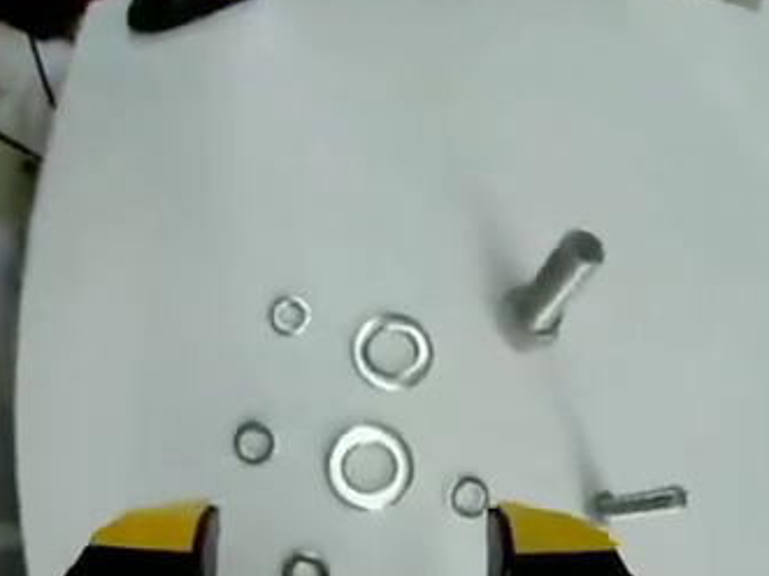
(1) How wide is one of the washers from the gripper's point of view? Report lengths in mm. Answer in JSON.
Solution: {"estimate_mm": 35}
(2) For this image, determine the depth of the washers. Report lengths in mm. Answer in JSON.
Solution: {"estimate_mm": 190}
